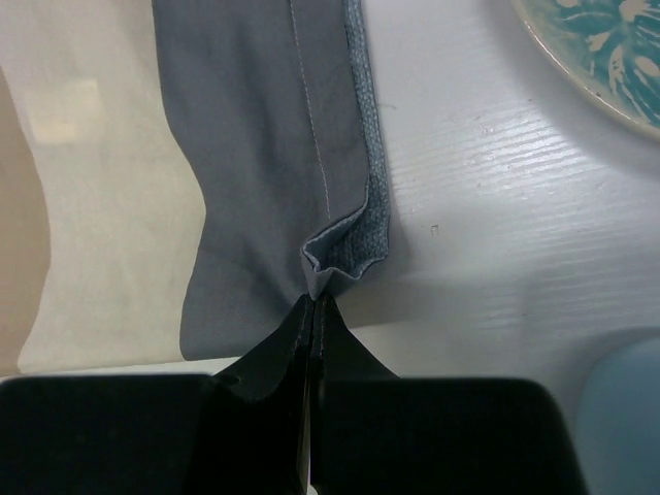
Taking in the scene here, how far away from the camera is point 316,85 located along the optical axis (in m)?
0.177

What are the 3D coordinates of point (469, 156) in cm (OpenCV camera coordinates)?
(5.6, -3.8, 16.4)

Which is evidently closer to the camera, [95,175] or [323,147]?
[323,147]

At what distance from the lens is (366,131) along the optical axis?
6.81 inches

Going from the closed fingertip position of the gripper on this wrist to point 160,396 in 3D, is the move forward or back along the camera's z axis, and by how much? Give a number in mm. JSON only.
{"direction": "back", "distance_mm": 116}

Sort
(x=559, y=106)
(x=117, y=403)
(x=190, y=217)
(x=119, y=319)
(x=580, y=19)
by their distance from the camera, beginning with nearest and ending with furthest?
(x=117, y=403) < (x=580, y=19) < (x=559, y=106) < (x=190, y=217) < (x=119, y=319)

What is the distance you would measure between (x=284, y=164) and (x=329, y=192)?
2.5 centimetres

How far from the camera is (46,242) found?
239mm

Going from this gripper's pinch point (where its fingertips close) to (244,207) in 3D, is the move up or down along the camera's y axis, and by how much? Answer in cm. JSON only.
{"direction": "up", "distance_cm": 3.9}

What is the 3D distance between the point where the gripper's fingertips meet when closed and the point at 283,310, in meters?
0.045

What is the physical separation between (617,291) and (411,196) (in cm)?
8.6

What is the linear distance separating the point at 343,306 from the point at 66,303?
17.1 cm

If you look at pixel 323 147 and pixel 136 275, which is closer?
pixel 323 147

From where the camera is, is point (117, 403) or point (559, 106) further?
point (559, 106)

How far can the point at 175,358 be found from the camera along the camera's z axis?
0.709 ft

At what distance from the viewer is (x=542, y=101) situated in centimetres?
15.4

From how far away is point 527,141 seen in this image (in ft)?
0.514

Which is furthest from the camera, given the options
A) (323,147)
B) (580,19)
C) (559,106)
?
(323,147)

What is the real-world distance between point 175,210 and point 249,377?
152 millimetres

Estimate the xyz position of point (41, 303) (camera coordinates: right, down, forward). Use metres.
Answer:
(-0.177, 0.032, 0.246)

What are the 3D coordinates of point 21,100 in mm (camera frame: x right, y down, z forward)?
(-177, -85, 229)

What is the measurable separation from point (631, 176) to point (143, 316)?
0.232 meters

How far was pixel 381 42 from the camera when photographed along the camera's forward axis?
17.0 centimetres

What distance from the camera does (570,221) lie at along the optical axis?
155 millimetres

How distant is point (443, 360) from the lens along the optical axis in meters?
0.175

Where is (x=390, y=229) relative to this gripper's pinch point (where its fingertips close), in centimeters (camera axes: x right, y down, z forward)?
(3.0, -2.8, 2.8)

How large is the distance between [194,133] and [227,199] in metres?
0.037
